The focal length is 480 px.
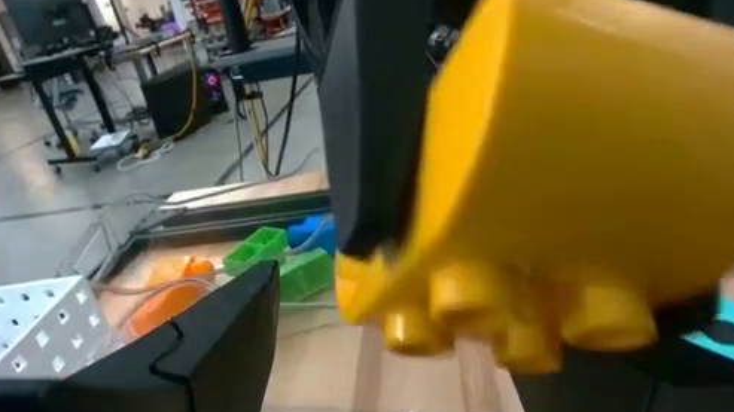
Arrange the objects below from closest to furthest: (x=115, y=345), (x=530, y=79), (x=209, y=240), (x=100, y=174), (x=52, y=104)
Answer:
(x=530, y=79), (x=115, y=345), (x=209, y=240), (x=100, y=174), (x=52, y=104)

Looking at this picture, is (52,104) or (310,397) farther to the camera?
(52,104)

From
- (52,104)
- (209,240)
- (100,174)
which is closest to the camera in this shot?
(209,240)

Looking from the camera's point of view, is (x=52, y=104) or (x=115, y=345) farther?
(x=52, y=104)

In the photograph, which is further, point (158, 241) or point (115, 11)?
point (115, 11)

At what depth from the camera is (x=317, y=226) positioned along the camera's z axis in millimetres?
498

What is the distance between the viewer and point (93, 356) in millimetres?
315

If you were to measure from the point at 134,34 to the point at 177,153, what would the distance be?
5.041 ft

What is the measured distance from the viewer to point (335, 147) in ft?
0.208

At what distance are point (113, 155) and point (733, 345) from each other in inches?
195.60

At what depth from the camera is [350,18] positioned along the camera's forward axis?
61 millimetres

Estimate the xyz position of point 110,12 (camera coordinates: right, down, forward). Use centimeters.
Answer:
(-254.5, -192.3, 458.8)

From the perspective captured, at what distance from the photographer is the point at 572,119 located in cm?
4.1

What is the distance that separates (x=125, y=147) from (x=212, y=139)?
0.915 m

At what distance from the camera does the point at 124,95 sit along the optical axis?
4.781m

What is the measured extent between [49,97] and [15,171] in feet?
2.854

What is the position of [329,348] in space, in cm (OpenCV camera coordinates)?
(-3.0, 11.4, 38.7)

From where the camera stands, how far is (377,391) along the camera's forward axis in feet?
1.114

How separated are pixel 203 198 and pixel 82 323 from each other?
41.3cm

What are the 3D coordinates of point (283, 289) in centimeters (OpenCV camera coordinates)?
(-7.6, 7.5, 43.6)

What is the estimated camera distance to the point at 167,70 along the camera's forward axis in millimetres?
4743

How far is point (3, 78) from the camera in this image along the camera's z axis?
16.941 ft

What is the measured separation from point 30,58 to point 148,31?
1106mm
